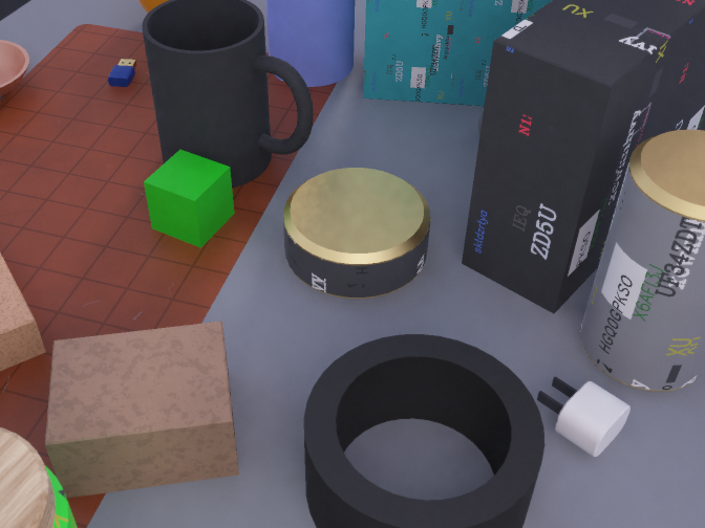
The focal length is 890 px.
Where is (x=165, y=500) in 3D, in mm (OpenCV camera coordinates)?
(-87, 110, 413)

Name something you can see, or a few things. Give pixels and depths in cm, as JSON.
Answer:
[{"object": "mug", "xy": [218, 85], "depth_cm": 52.6}, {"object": "plug", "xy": [122, 73], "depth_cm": 66.4}, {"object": "box", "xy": [588, 126], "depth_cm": 42.1}]

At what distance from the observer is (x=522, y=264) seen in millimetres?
498

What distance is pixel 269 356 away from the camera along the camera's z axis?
0.477 meters

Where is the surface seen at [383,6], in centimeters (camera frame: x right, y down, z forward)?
(2.1, -17.5, 60.7)

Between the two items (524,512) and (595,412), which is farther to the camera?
(595,412)

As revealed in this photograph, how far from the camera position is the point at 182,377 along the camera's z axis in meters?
0.409

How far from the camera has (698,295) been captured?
1.355ft

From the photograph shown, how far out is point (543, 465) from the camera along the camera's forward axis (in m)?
0.432

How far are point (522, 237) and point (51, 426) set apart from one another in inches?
10.24

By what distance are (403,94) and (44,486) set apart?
17.28 inches

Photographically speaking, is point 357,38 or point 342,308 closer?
point 342,308

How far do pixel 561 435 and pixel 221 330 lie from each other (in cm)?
17.4

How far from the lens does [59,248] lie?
1.756 ft

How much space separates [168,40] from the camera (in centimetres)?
56.6

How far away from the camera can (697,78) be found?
0.507m

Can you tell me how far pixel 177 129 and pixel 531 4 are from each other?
0.812ft
